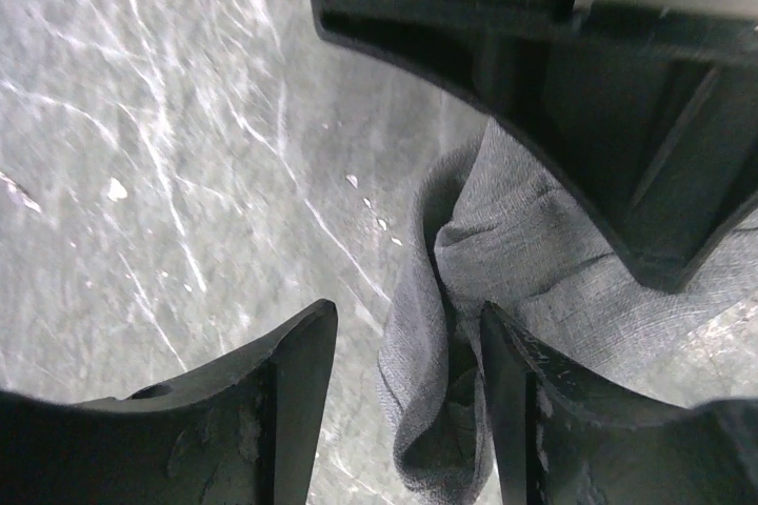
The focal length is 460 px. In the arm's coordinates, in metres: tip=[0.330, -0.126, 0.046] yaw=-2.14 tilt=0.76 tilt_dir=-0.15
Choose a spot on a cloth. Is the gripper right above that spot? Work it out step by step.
Cloth: at (511, 249)
Where the gripper would land: (417, 301)
Error right in the image ≈ 0.030 m
Error up in the image ≈ 0.019 m
Image right, in the arm's axes = (cos(yaw), sin(yaw)) = (cos(-2.14), sin(-2.14)) = (-0.539, -0.842)
Image up, in the arm's axes = (-sin(yaw), cos(yaw)) = (0.842, -0.539)
Move = error right · image right + error up · image up = 0.030 · (-0.539, -0.842) + 0.019 · (0.842, -0.539) = (0.000, -0.036) m
Goal = tip + move = (0.330, -0.126) + (0.000, -0.036) = (0.330, -0.162) m
Length of the move = √(0.000² + (-0.036)²) = 0.036 m
Lined up (within 0.02 m)? 0.036 ≥ 0.02, so no
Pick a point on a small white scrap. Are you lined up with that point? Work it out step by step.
Small white scrap: at (118, 194)
Where the gripper would land: (417, 301)
Error right in the image ≈ -0.171 m
Error up in the image ≈ 0.030 m
Image right, in the arm's axes = (cos(yaw), sin(yaw)) = (cos(-2.14), sin(-2.14)) = (-0.539, -0.842)
Image up, in the arm's axes = (-sin(yaw), cos(yaw)) = (0.842, -0.539)
Move = error right · image right + error up · image up = -0.171 · (-0.539, -0.842) + 0.030 · (0.842, -0.539) = (0.117, 0.128) m
Goal = tip + move = (0.330, -0.126) + (0.117, 0.128) = (0.447, 0.002) m
Length of the move = √(0.117² + 0.128²) = 0.173 m
Lined up (within 0.02 m)? 0.173 ≥ 0.02, so no
